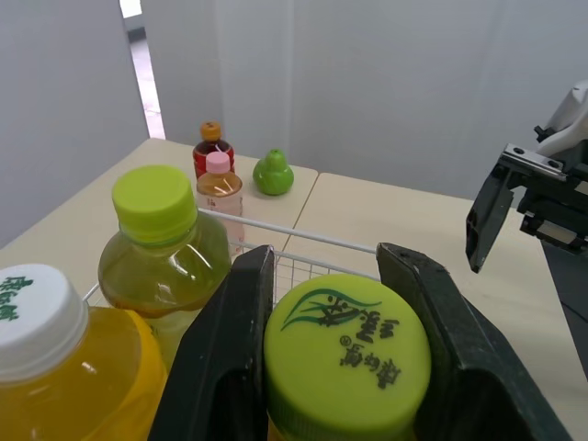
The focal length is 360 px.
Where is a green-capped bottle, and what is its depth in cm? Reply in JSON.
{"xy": [347, 356], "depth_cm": 6.3}
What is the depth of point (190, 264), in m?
0.15
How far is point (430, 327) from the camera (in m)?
0.07
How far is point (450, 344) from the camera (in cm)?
6.0
